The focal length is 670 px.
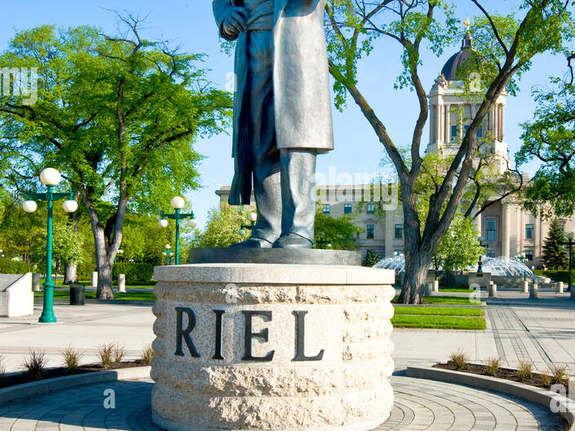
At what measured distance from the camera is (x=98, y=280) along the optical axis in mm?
28863

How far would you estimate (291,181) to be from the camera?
6299 millimetres

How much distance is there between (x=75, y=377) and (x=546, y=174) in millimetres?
30287

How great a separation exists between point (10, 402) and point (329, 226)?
42.8 meters

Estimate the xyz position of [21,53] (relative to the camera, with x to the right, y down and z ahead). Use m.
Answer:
(-14.53, -8.93, 38.58)

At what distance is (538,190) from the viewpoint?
3430 centimetres

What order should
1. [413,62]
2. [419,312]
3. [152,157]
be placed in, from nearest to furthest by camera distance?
1. [419,312]
2. [413,62]
3. [152,157]

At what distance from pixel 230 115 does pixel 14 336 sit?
55.0 ft

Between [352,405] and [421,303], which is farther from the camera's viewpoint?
[421,303]

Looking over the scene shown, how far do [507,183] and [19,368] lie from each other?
3353 cm

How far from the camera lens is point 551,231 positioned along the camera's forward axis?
2918 inches

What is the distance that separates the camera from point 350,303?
5713 millimetres

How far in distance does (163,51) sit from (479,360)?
71.1ft

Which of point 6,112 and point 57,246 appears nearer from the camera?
point 6,112

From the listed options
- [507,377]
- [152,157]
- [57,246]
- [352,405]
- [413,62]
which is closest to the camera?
[352,405]

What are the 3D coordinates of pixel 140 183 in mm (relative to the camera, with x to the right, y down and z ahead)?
(-5811, -1255, 27355)

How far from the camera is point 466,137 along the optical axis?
22.0 meters

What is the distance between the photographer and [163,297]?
20.1ft

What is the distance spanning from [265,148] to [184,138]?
903 inches

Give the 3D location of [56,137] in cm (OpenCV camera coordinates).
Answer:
(-962, -326, 2922)

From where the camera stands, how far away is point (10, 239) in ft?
183

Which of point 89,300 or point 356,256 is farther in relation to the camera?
point 89,300

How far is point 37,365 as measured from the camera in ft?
27.1
